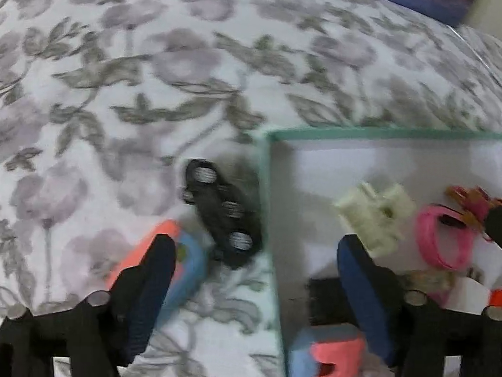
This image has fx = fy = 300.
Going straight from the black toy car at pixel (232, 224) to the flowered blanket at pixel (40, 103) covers 7.2 in.
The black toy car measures 1.2 in across.
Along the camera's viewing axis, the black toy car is 6.9 in out.
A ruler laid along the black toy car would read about 2.7 in.
